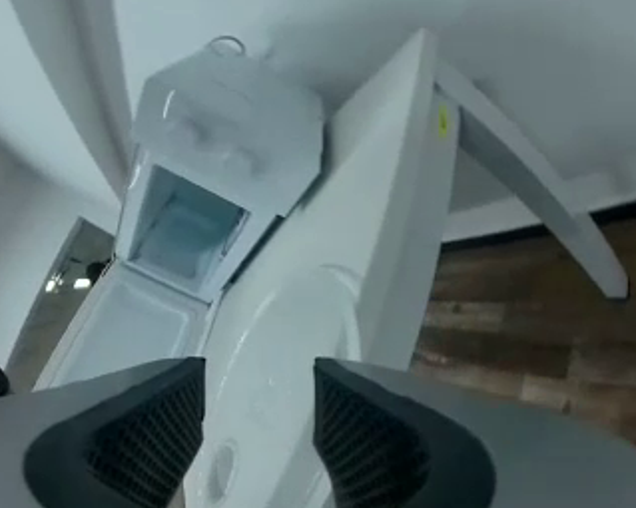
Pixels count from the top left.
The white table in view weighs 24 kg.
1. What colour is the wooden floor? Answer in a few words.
Brown
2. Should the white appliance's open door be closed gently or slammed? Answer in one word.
Gently
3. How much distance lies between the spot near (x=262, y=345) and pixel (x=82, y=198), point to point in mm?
3352 millimeters
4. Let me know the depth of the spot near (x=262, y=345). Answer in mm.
328 millimeters
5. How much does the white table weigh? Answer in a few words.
24 kg
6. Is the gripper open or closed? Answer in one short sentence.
The gripper is open.
